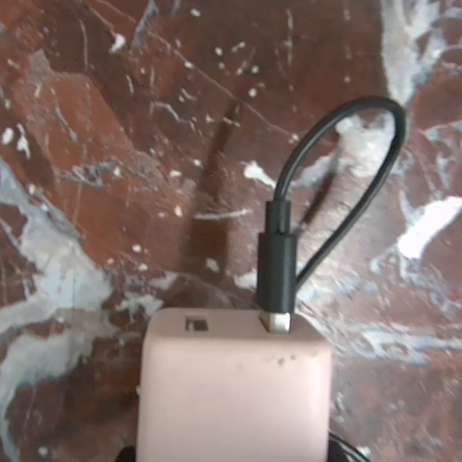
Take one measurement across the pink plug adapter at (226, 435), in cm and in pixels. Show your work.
Actual size ~ 3.9 cm
Edges: (138, 431), (327, 440)
Size in pixels = sqrt((327 - 138)**2 + (440 - 431)**2) = 189 px
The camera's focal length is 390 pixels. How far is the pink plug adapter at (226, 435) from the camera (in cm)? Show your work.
Distance from the camera = focal length * actual size / size in pixels = 390 * 3.9 / 189 = 8.0 cm
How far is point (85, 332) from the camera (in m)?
0.106
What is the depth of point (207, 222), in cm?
11.0
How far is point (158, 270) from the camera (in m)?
0.109
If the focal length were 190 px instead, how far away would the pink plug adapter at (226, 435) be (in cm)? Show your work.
Distance from the camera = focal length * actual size / size in pixels = 190 * 3.9 / 189 = 3.9 cm
